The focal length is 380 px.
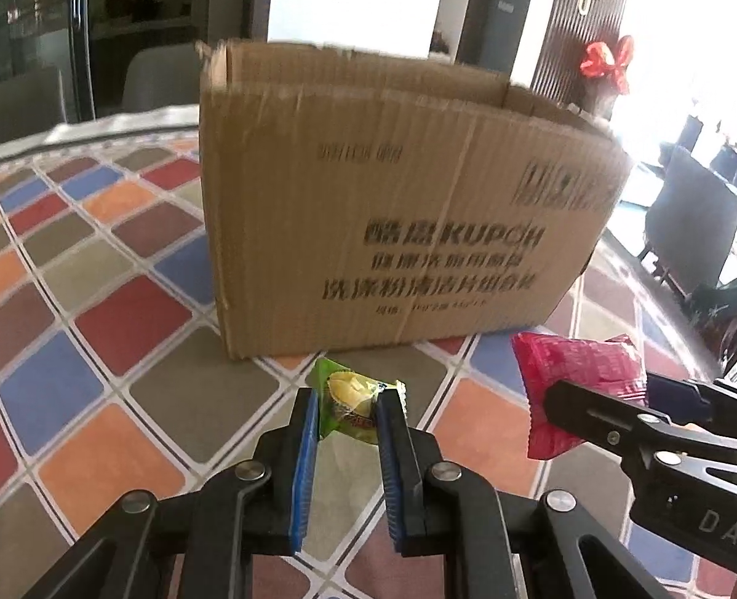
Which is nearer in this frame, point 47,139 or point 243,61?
point 243,61

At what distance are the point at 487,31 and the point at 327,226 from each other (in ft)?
11.438

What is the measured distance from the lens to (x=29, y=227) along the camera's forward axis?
0.259 meters

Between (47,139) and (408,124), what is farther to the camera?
(47,139)

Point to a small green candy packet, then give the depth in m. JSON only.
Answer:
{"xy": [347, 401], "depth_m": 0.120}

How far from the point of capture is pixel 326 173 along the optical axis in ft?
0.445

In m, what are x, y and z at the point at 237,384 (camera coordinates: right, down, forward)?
(-0.073, 0.047, 0.198)

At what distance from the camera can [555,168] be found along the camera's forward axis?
159 mm

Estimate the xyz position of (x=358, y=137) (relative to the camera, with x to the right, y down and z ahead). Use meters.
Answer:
(-0.003, -0.059, 0.128)

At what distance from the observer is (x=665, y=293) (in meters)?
0.357

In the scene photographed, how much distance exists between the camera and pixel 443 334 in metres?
0.239

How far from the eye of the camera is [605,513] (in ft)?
0.553

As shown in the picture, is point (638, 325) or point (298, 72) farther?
point (638, 325)

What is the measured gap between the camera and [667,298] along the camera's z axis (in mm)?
351

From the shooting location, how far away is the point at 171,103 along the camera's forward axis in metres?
0.527

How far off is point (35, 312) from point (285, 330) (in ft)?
0.648

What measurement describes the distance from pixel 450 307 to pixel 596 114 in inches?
111.64

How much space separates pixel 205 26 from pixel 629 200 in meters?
3.123
